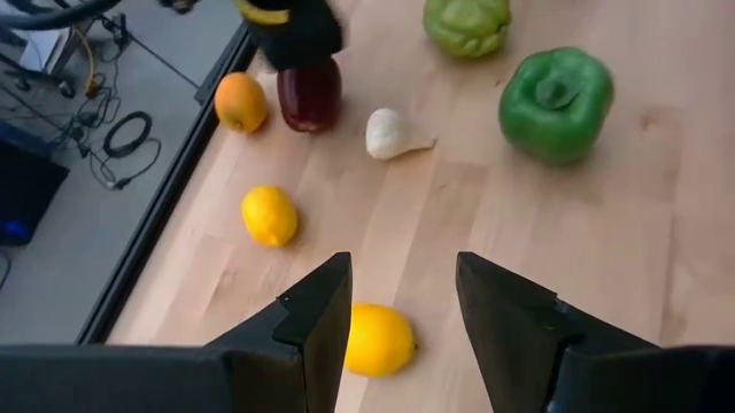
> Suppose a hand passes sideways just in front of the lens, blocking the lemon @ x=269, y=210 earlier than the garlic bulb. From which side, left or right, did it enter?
left
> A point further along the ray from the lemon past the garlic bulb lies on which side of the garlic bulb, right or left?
right
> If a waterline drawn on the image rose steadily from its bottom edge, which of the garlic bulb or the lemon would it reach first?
the lemon
